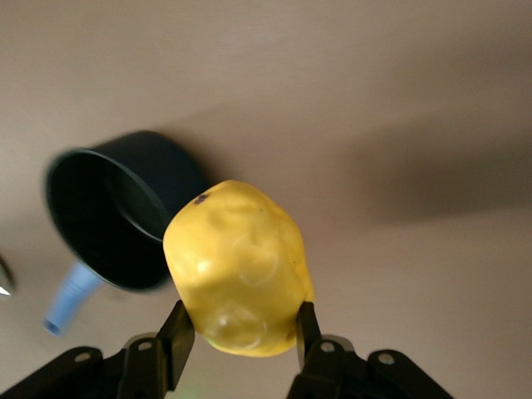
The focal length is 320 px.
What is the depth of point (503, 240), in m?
0.277
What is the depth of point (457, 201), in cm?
27.7
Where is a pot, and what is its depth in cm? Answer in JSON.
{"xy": [117, 208], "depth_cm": 43.2}
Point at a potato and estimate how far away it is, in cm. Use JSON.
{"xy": [238, 268], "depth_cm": 13.3}
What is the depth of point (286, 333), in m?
0.142
